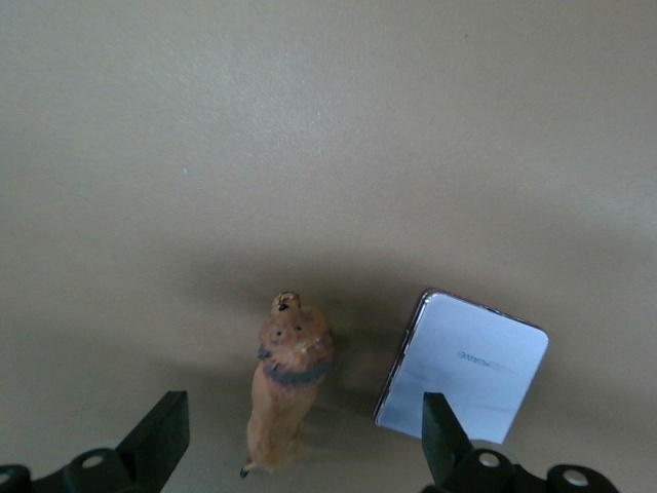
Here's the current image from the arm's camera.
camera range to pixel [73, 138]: 207 millimetres
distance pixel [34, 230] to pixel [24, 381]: 89 millimetres
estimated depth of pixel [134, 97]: 205 millimetres
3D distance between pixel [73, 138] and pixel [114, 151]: 22 millimetres
